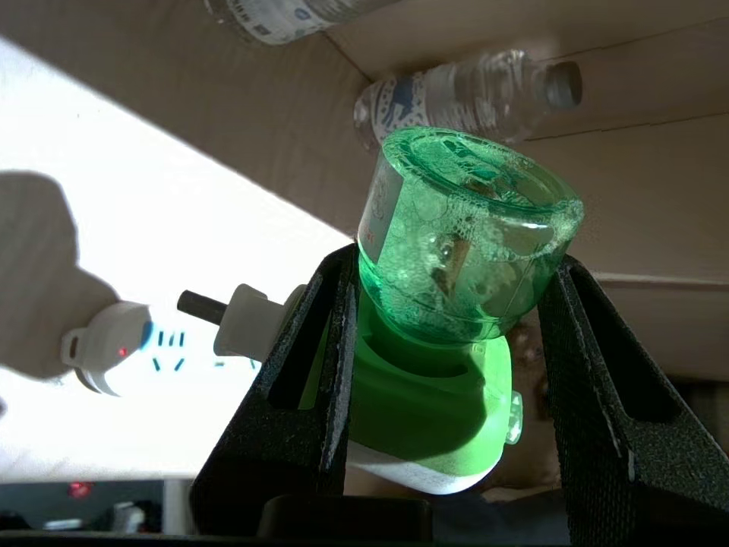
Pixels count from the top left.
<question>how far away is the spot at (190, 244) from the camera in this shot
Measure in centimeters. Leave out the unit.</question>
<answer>33.1</answer>
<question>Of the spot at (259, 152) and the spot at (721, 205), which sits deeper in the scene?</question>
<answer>spot at (259, 152)</answer>
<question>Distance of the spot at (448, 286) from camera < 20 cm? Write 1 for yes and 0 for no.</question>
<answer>1</answer>
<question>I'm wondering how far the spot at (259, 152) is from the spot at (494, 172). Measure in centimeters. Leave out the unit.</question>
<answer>29.0</answer>
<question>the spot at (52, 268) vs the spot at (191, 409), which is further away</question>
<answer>spot at (191, 409)</answer>
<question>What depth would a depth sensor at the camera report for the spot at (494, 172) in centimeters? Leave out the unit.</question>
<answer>11.4</answer>
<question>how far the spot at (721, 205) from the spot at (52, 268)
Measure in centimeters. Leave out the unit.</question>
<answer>39.7</answer>
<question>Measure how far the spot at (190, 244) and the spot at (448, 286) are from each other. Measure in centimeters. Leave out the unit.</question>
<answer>25.9</answer>
